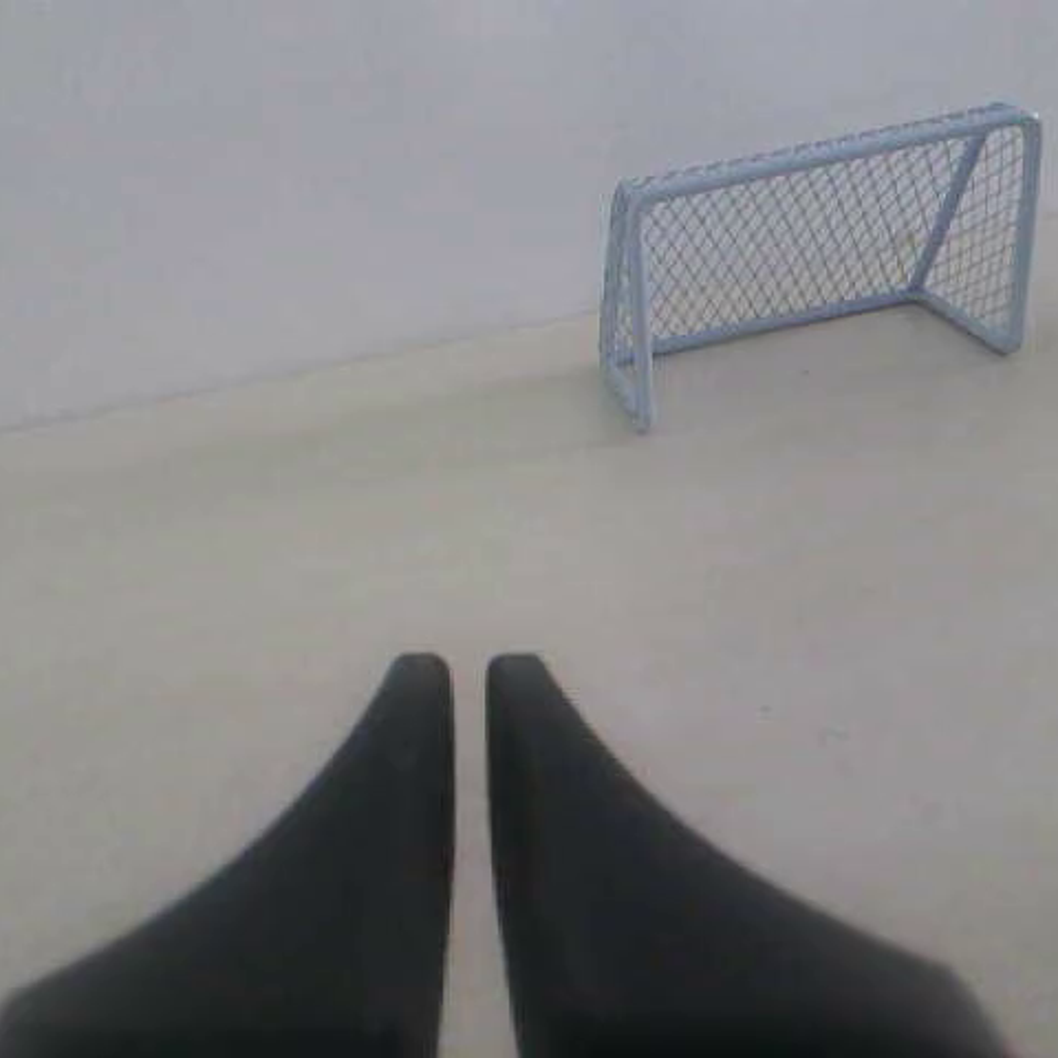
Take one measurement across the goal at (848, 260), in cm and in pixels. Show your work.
True size ≈ 22.1 cm
Opposite edges: (601, 313), (1036, 221)
Apparent size = √((1036 - 601)² + (313 - 221)²) = 445 px
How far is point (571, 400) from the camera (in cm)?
60.2
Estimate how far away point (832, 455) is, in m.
0.510
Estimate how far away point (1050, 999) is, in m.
0.276
